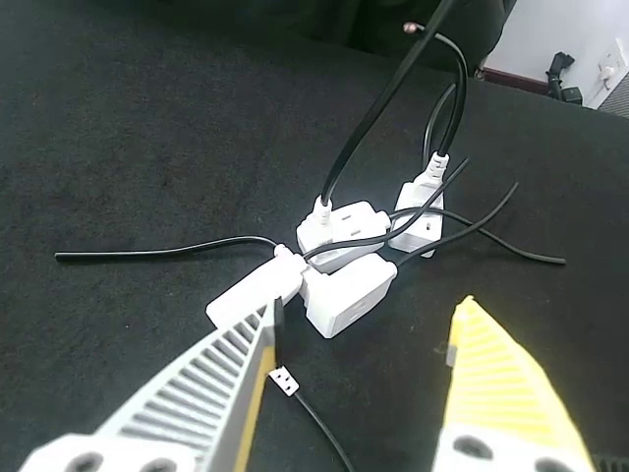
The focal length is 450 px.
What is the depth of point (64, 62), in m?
0.35
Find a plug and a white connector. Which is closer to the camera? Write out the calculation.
Plug: pixel (337, 299), depth ≈ 22.9 cm
White connector: pixel (425, 231), depth ≈ 27.3 cm
Depths: 22.9 < 27.3
Closer to the camera: plug
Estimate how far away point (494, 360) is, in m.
0.11
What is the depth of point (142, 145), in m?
0.31
